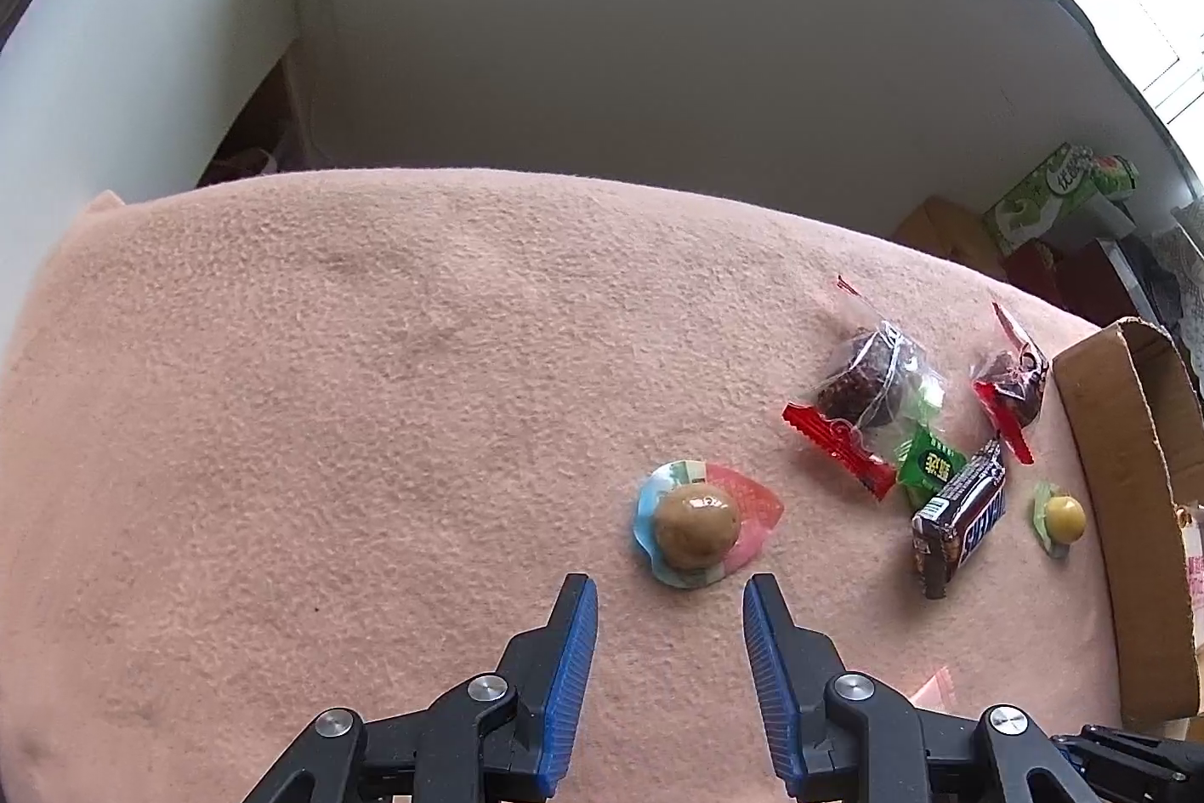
[request] From the viewpoint of someone looking back toward the camera, is the green wrapper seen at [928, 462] left of the brown egg-shaped snack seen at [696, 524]?
[reply] yes
[request] Would lifting the green wrapper straight up in the picture leave it on the right side of the image?
[reply] yes
